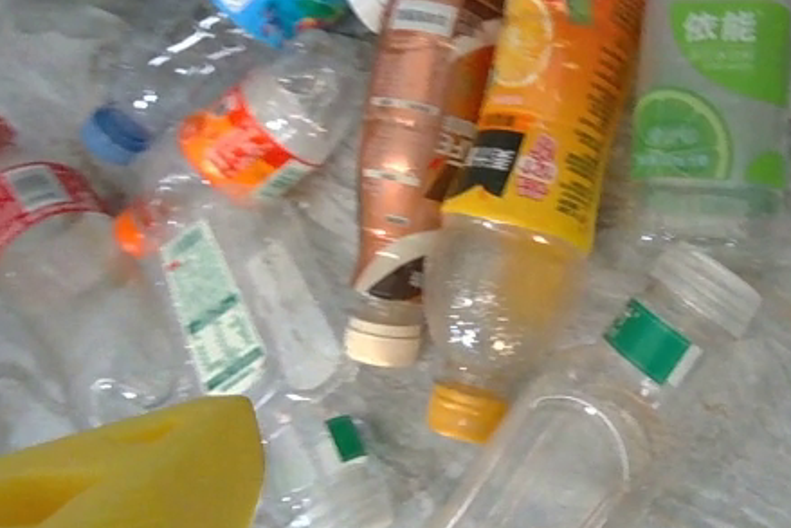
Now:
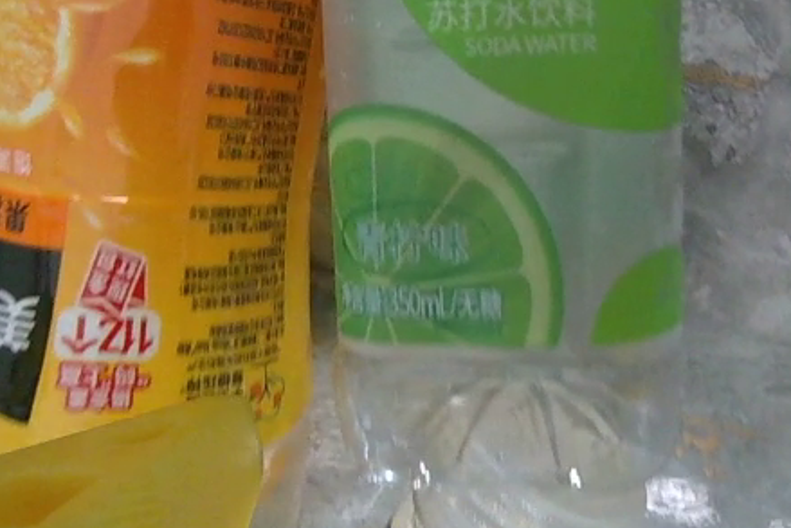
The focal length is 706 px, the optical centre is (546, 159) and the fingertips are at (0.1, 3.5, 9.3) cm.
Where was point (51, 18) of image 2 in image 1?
[542, 48]
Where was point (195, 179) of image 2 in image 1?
[578, 117]
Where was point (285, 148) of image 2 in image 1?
[608, 118]
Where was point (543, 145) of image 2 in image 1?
[729, 101]
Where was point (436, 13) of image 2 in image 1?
[692, 54]
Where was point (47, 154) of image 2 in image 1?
[529, 97]
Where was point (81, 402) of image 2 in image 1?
[523, 193]
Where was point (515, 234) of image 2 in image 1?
[715, 133]
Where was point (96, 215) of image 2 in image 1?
[542, 123]
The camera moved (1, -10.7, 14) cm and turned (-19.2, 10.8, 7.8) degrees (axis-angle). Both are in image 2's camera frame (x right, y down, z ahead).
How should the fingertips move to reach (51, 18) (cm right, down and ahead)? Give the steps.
In image 1: (542, 48)
Lens distortion: small
With the camera's turn undone = (542, 48) rotated by (19.2, -10.8, -7.8) degrees = (362, -213)
Shift in x = 362 - 51 = 311 px
Pixels from centre = 362 - 546 = -184 px
Depth = (focal length * move right - pixels from centre * move ahead) / shift = (706 * 1 - (-184) * 14) / 311 = (706 - (-2576)) / 311 = 3282 / 311 = 10.6 cm
Right of the camera = (x - centre x) * depth / focal length = (51 - 546) * 10.6 / 706 = -7.4 cm
Down from the camera = (y - centre y) * depth / focal length = (18 - 159) * 10.6 / 706 = -2.1 cm
Offset = (right, down, depth) - fingertips = (-7.4, -2.1, 10.6) - (0.1, 3.5, 9.3) = (-7.5, -5.6, 1.3) cm
Would the fingertips close on that exact spot? no
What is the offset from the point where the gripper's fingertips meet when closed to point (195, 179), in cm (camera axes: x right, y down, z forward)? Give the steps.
In image 1: (578, 117)
Lens distortion: small
With the camera's turn undone = (578, 117) rotated by (19.2, -10.8, -7.8) degrees = (416, -132)
Shift in y = -132 - 179 = -311 px
Pixels from centre = -132 - 159 = -291 px
Depth = (focal length * move down - pixels from centre * move ahead) / shift = (706 * (-10.7) - (-291) * 14) / (-311) = (-7554.2 - (-4074)) / (-311) = -3480.2 / (-311) = 11.2 cm
Right of the camera = (x - centre x) * depth / focal length = (195 - 546) * 11.2 / 706 = -5.6 cm
Down from the camera = (y - centre y) * depth / focal length = (179 - 159) * 11.2 / 706 = 0.3 cm
Offset = (right, down, depth) - fingertips = (-5.6, 0.3, 11.2) - (0.1, 3.5, 9.3) = (-5.7, -3.2, 1.9) cm
Would the fingertips close on that exact spot? no
